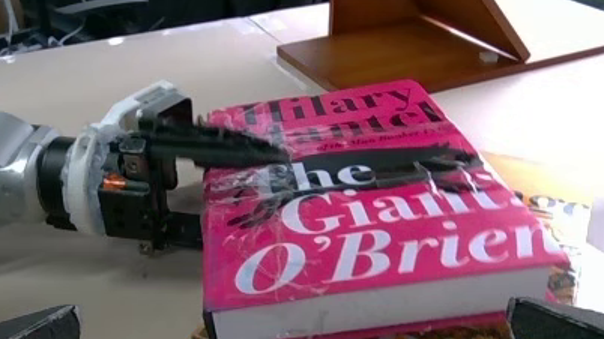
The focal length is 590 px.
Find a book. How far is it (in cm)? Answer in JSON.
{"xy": [386, 230], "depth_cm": 26.4}
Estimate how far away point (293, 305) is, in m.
0.240
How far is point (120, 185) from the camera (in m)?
0.316
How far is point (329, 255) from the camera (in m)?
0.255
